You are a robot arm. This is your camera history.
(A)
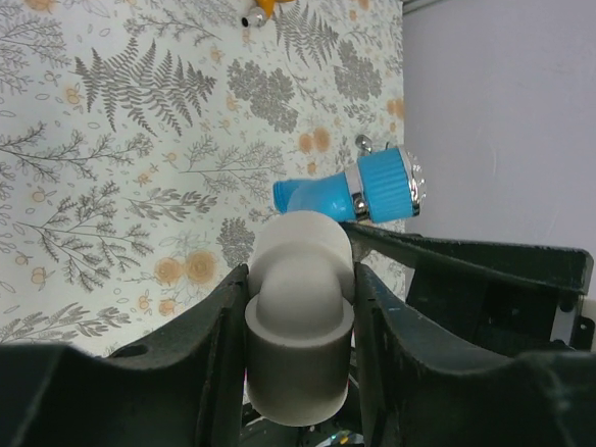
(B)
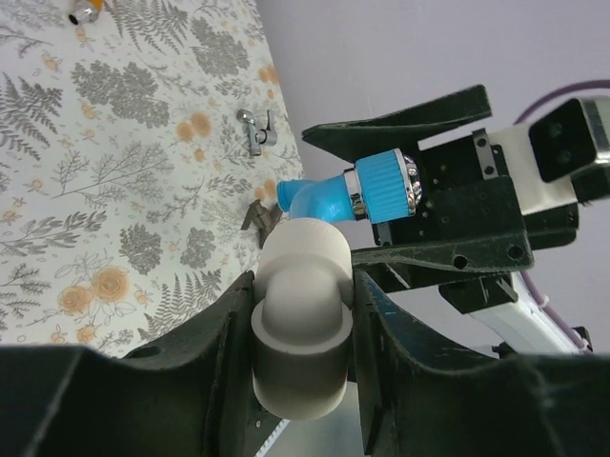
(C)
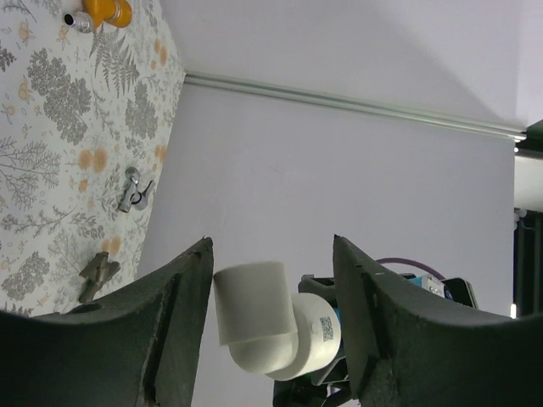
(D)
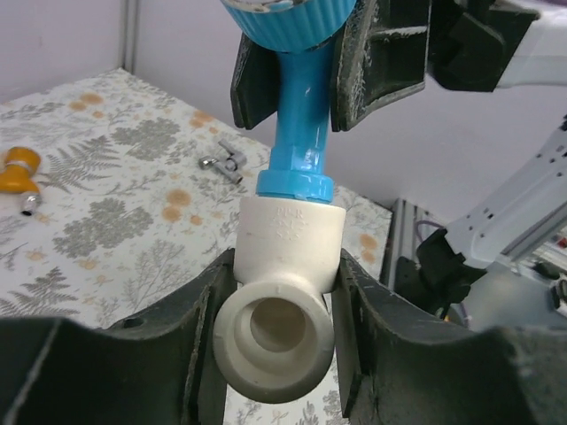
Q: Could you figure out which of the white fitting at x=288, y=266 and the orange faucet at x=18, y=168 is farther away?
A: the orange faucet
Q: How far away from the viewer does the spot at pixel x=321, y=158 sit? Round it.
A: 12 centimeters
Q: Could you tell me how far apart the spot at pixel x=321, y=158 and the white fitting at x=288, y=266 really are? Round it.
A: 4 centimeters
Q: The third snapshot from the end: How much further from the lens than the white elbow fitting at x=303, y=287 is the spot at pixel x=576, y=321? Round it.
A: 60 centimeters
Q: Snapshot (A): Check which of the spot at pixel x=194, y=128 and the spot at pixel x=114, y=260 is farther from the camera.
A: the spot at pixel x=194, y=128
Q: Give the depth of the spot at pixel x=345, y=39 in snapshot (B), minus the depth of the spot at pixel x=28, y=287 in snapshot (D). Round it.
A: 38 centimeters
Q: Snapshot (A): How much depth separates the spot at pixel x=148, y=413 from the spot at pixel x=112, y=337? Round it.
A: 34 centimeters
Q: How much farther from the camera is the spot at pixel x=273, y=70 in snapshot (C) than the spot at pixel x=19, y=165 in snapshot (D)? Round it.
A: 36 centimeters
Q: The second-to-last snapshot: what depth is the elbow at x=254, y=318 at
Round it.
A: 13 centimeters
